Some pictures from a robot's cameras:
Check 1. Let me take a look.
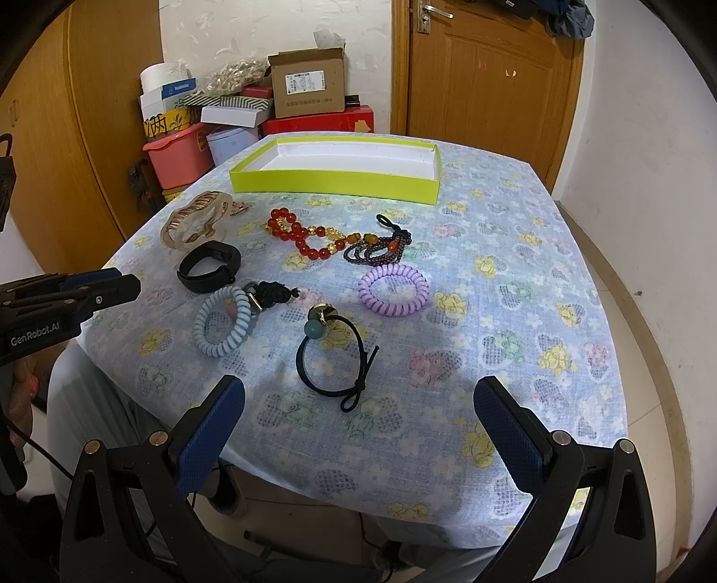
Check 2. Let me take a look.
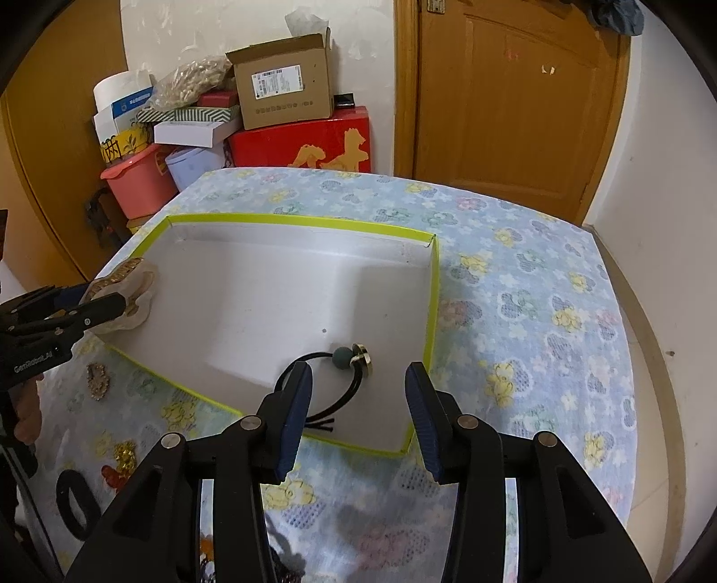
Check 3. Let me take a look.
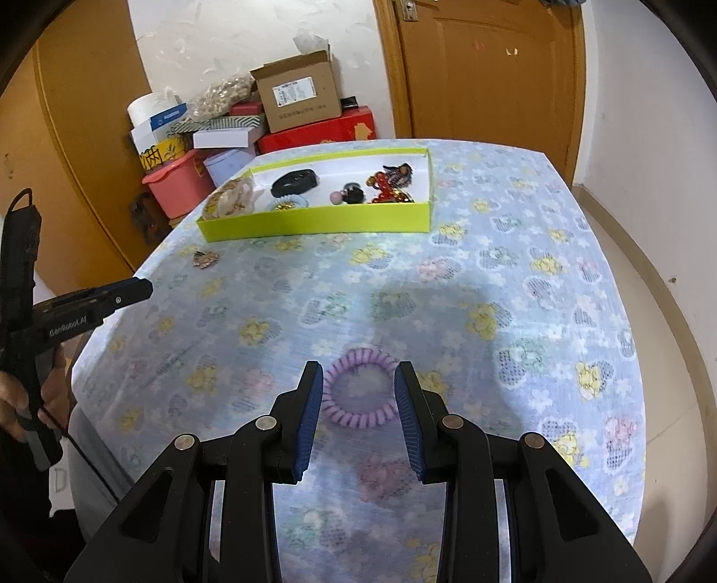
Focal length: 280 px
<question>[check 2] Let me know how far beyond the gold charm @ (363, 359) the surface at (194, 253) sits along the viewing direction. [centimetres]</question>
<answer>9.0 centimeters</answer>
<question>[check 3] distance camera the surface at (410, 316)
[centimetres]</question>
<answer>19.0 centimeters</answer>
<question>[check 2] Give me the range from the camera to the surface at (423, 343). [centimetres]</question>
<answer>17.3 centimeters</answer>
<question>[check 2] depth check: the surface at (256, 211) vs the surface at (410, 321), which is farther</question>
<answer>the surface at (256, 211)</answer>
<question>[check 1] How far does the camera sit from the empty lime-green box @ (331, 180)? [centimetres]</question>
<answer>30.1 centimeters</answer>
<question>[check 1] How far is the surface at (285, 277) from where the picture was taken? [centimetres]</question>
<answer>22.5 centimeters</answer>
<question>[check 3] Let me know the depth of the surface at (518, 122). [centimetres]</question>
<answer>81.7 centimeters</answer>
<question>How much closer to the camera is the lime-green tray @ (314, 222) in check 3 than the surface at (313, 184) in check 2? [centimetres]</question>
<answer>4.6 centimeters</answer>
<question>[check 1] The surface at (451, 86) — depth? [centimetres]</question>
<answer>79.3 centimeters</answer>
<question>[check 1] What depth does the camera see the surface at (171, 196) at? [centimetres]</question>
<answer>78.9 centimeters</answer>
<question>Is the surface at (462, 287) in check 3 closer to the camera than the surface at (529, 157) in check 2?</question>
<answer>yes</answer>
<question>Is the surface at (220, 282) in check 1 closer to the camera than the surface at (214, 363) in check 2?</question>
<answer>no</answer>
